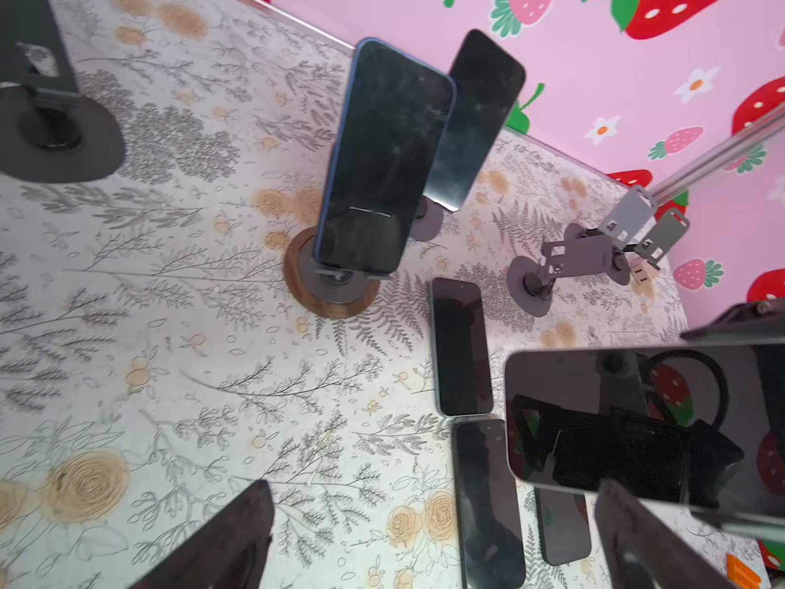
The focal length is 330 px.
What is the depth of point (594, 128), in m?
0.634
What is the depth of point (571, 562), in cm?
36.6
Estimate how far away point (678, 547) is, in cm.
6.7
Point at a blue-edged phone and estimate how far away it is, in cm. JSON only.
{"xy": [399, 94], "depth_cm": 21.4}
